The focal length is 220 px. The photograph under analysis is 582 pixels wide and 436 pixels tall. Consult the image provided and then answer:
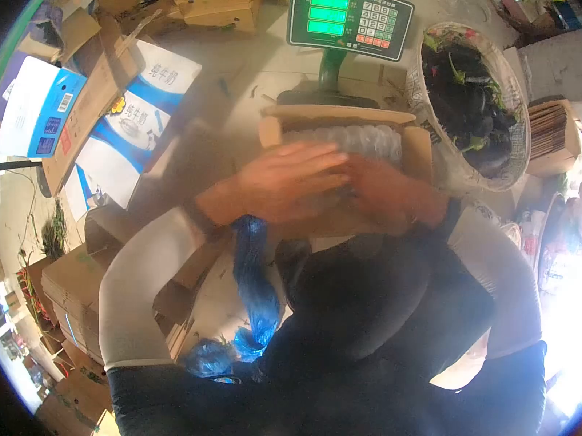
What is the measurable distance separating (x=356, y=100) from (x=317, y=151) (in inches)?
15.08

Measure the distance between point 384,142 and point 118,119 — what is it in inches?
23.19

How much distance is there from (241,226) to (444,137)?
60.7 cm

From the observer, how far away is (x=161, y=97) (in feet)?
1.24

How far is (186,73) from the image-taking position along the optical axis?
0.37 m

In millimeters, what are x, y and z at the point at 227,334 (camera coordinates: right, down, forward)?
(-263, 476, 802)

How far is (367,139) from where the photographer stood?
352 millimetres

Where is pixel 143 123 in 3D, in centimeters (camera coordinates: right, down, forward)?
(-33.1, -20.2, 38.4)

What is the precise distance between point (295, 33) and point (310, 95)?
0.825 feet

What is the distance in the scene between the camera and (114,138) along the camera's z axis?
38.9 cm

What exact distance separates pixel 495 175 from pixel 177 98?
97.1cm

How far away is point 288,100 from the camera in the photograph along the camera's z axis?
1.844 ft

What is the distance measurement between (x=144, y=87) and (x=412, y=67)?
2.361ft

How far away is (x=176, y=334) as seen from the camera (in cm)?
57.9

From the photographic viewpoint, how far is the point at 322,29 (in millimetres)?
307

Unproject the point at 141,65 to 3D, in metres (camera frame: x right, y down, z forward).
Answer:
(-0.366, -0.354, 0.350)

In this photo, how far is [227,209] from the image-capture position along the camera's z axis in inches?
12.46

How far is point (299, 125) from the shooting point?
0.36m
